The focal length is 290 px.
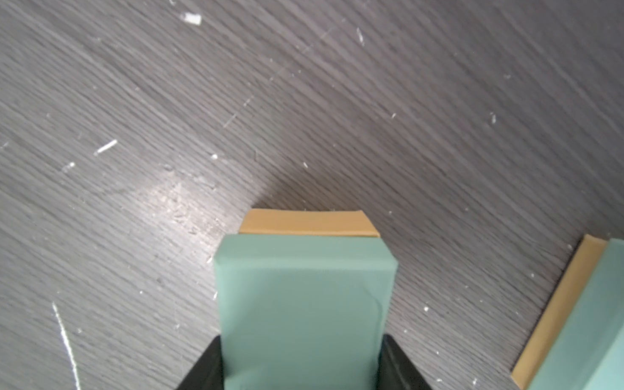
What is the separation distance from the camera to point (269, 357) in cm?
7.6

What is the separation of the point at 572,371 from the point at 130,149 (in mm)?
197

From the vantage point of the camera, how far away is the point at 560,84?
0.361ft

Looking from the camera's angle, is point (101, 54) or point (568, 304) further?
point (568, 304)

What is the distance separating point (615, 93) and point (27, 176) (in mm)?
237

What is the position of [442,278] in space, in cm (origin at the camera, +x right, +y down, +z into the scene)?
(5.9, 3.5, 13.1)

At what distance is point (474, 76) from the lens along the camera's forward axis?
0.356ft

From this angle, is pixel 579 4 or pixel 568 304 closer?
pixel 579 4

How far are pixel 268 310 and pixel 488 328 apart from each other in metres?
0.119

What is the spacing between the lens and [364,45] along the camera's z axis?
0.105 metres

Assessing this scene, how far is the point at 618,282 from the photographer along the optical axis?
0.109 meters

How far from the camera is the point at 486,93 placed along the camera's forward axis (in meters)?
0.110

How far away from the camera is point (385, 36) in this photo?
4.10 inches

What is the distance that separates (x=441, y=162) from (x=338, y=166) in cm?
4.2

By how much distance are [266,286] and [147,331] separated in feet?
0.318

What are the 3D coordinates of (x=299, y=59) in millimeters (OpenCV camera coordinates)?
(-5, -48, 105)

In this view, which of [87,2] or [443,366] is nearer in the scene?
[87,2]

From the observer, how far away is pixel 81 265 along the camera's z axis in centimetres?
12.5

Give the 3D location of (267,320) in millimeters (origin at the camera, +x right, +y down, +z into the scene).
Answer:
(-12, 30, 75)

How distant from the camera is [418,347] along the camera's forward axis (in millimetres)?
140

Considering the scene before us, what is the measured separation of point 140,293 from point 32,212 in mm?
54
